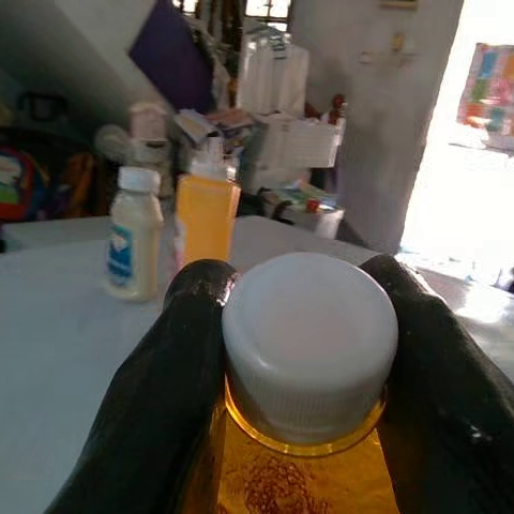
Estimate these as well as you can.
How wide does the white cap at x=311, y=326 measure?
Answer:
approx. 2.6 centimeters
